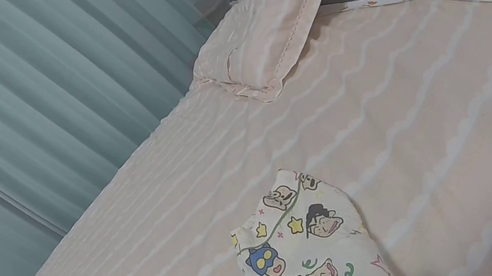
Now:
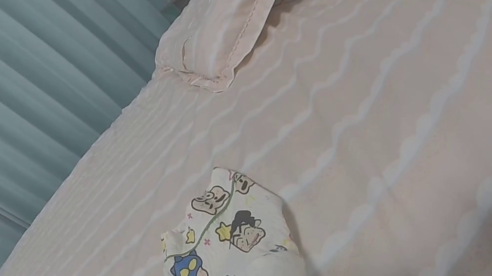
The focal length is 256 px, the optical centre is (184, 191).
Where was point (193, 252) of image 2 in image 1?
[266, 244]
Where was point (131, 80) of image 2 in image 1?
[167, 92]
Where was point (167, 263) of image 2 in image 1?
[242, 255]
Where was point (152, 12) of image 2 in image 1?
[184, 25]
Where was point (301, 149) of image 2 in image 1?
[359, 151]
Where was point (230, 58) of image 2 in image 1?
[277, 69]
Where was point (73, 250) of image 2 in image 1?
[124, 252]
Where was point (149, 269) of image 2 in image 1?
[217, 265]
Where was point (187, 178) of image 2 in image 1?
[248, 180]
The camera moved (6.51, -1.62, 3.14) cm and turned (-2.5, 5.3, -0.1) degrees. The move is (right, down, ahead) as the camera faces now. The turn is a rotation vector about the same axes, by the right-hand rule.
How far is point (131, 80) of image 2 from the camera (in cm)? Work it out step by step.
In image 1: (167, 92)
Lens distortion: too large to triangulate
Depth ≈ 137.4 cm
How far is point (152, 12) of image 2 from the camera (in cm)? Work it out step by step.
In image 1: (184, 25)
Lens distortion: too large to triangulate
Depth ≈ 124.3 cm
